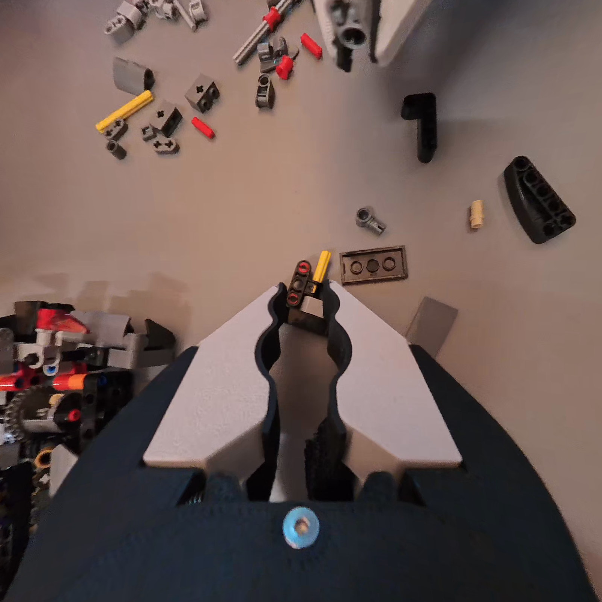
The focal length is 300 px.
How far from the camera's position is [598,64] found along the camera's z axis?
14.8 cm

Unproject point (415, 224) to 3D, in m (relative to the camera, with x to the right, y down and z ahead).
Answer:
(0.057, -0.037, 0.152)

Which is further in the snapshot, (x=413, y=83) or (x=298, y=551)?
(x=413, y=83)

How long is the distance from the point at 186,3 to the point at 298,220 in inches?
6.24

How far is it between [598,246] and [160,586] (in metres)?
0.192

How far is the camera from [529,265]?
140mm

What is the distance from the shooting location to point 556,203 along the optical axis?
136 mm

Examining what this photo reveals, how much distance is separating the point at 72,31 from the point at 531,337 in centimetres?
32.7

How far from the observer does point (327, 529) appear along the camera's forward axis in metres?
0.047

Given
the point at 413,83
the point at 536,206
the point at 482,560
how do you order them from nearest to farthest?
the point at 482,560 → the point at 536,206 → the point at 413,83

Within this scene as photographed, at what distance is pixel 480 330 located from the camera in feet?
0.457

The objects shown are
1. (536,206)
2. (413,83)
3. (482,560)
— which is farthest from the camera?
(413,83)

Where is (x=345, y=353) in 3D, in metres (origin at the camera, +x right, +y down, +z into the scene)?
(0.014, 0.017, 0.094)

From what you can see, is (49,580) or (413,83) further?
(413,83)

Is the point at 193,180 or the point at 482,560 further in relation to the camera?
the point at 193,180

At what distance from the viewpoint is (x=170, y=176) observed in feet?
0.595

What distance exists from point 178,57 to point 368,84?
117 millimetres

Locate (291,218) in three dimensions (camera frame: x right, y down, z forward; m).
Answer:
(-0.005, -0.043, 0.164)

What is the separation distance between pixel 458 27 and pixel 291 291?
0.162 metres

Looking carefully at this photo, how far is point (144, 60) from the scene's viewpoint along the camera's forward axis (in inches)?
7.73

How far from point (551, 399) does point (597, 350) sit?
0.095 ft

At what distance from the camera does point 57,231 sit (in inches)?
7.48

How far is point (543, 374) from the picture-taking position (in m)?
0.132
